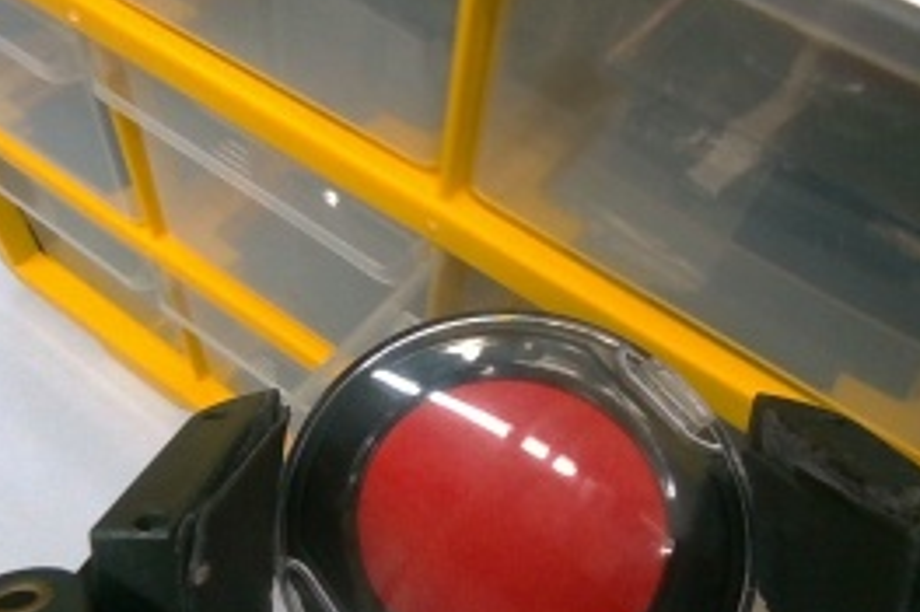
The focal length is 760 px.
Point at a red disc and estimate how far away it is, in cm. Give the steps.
Position in the image: (512, 529)
Opposite edges: (358, 529), (666, 529)
Span in pixels = 666 − 358 = 308 px
Physical span ≈ 3.3 cm
Depth = focal length × physical span / span in pixels = 760 × 3.3 / 308 = 8.1 cm
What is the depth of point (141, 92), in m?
0.210
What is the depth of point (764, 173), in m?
0.127
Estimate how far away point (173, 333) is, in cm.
35.5
